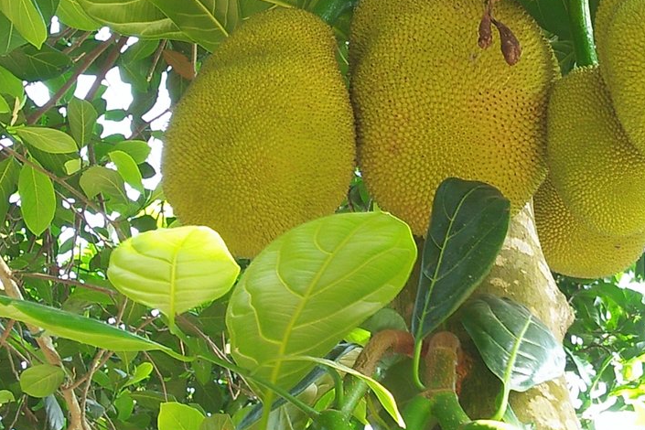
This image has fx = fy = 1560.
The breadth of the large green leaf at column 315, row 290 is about 0.3 ft.
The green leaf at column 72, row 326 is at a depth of 4.1 ft.
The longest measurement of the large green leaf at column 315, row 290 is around 0.6 ft.
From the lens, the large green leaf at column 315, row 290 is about 4.3 ft away.
